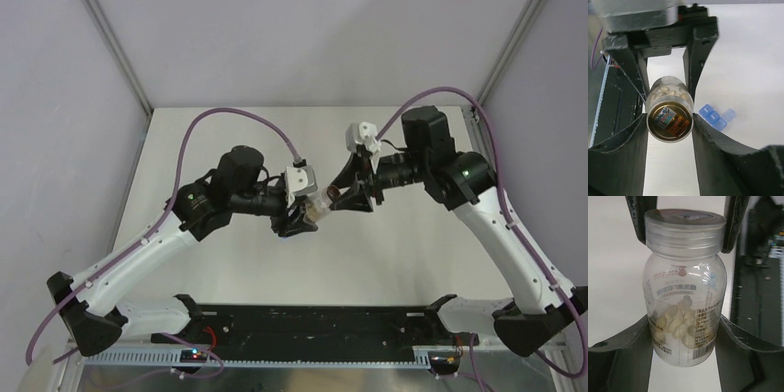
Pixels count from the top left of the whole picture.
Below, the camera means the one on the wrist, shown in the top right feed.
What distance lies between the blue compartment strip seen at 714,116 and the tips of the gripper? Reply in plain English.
About 35.9cm from the blue compartment strip seen at 714,116.
